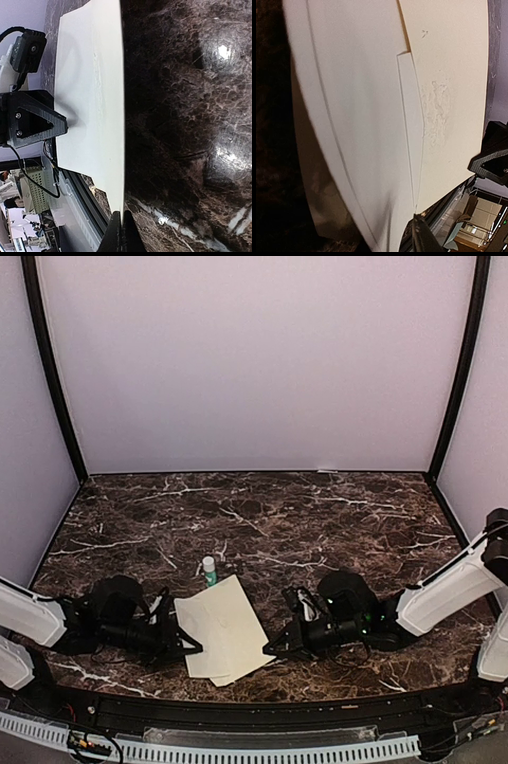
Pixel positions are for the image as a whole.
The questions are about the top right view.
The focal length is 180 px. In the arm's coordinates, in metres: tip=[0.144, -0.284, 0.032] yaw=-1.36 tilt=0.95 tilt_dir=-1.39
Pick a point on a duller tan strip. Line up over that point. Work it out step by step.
Duller tan strip: at (317, 194)
Spot straight below the gripper: (380, 212)
Error right in the picture ≈ -0.029 m
Error up in the picture ≈ 0.035 m
Picture right, in the arm's axes = (cos(yaw), sin(yaw)) = (cos(-1.36), sin(-1.36)) = (0.209, -0.978)
Picture up, in the arm's axes = (-sin(yaw), cos(yaw)) = (0.978, 0.209)
Move = error right × picture right + error up × picture up = -0.029 × (0.209, -0.978) + 0.035 × (0.978, 0.209) = (0.028, 0.036) m
New position = tip + move = (0.144, -0.284) + (0.028, 0.036) = (0.172, -0.248) m
Length of the move = √(0.028² + 0.036²) = 0.046 m
Lined up before the move (within 0.02 m)? 0.046 ≥ 0.02, so no
